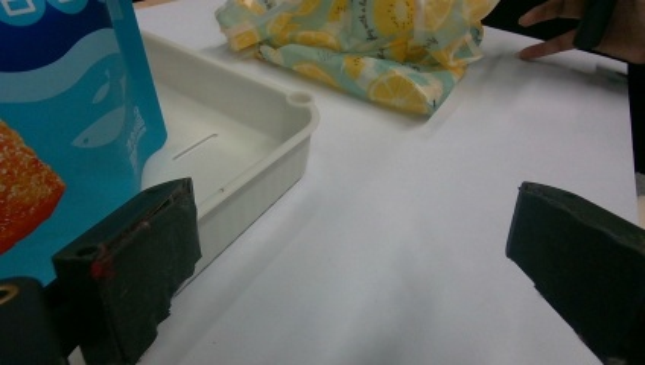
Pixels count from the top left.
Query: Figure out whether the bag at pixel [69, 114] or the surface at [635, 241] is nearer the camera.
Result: the surface at [635, 241]
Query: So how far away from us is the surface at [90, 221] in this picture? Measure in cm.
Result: about 13.8 cm
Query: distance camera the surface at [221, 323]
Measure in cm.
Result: about 13.1 cm
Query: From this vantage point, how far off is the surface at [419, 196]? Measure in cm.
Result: about 19.7 cm
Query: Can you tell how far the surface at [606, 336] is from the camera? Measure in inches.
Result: about 2.6 in
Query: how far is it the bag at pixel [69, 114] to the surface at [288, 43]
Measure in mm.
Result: about 209 mm
